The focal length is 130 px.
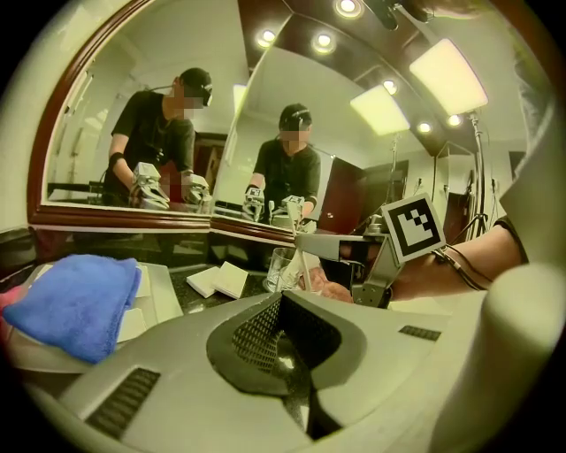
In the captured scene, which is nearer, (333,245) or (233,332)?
(233,332)

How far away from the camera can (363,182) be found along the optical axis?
1.912m

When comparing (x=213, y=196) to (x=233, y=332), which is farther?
(x=213, y=196)

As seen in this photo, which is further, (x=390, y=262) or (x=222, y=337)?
(x=390, y=262)

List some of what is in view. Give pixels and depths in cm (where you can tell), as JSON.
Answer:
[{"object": "cup", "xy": [278, 268], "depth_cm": 28.0}, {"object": "toothbrush", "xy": [305, 274]}]

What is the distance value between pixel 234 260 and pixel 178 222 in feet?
0.549

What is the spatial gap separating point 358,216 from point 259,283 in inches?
84.28

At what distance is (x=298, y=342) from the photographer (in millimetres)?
79

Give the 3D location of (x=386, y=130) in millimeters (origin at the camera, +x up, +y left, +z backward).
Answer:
(742, -854, -760)

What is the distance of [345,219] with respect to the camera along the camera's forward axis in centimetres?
194.2

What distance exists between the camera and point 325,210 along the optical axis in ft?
6.176

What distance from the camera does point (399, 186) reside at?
4.325ft

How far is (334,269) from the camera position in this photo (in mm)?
200

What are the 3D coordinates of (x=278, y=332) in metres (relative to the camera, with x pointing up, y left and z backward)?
(-0.089, 0.001, -0.092)

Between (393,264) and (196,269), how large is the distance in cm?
37.0

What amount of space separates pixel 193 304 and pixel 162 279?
68 millimetres

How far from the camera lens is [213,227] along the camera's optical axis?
306mm

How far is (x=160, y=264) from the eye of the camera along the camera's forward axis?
0.736 ft
